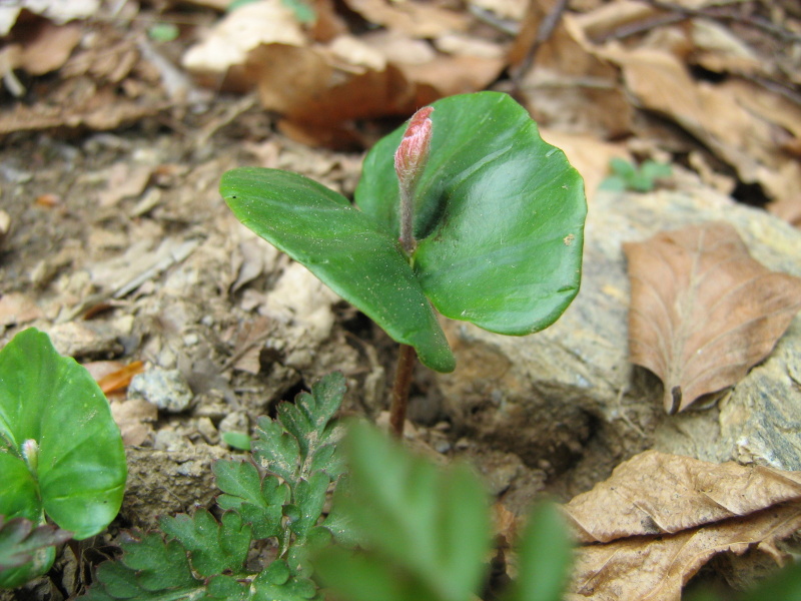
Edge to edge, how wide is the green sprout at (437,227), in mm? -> Approx. 42 millimetres.
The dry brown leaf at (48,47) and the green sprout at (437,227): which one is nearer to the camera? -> The green sprout.
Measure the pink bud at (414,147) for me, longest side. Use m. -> Approx. 0.010 metres.
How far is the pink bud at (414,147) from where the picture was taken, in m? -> Approx. 0.098 metres.
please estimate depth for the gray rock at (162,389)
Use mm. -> Approx. 122 millimetres.
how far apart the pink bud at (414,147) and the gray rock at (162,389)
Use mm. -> Approx. 55 millimetres.
